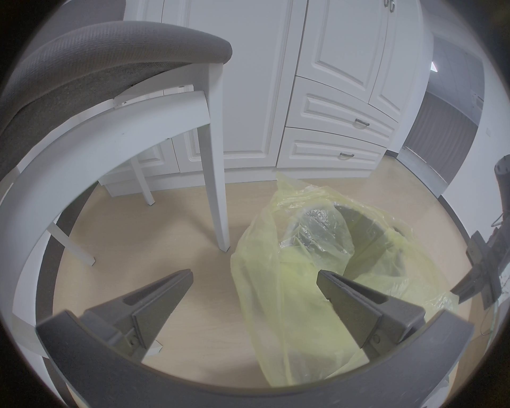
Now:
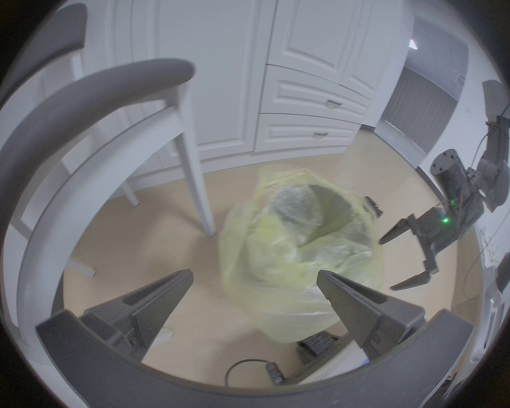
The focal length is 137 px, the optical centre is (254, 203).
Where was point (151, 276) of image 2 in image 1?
[151, 281]
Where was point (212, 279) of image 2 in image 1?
[216, 297]
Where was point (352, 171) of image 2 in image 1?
[376, 196]
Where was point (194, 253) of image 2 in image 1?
[201, 264]
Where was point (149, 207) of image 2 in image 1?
[163, 209]
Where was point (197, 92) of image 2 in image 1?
[226, 99]
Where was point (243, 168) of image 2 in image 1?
[264, 183]
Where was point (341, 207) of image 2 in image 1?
[372, 232]
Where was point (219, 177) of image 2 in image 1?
[239, 189]
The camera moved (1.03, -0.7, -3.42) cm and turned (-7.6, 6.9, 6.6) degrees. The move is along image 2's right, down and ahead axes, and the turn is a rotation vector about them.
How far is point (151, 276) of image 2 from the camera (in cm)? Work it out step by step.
In image 1: (151, 281)
Lens distortion: too large to triangulate
Depth ≈ 32.8 cm
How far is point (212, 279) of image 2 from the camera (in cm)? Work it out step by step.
In image 1: (216, 297)
Lens distortion: too large to triangulate
Depth ≈ 35.7 cm
